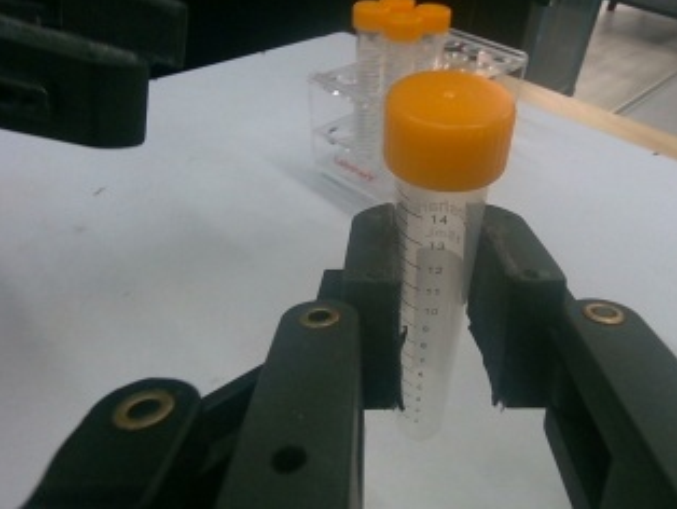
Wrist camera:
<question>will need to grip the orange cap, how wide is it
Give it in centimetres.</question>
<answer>1.8 centimeters</answer>
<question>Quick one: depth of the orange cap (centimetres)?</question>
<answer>6.1 centimeters</answer>
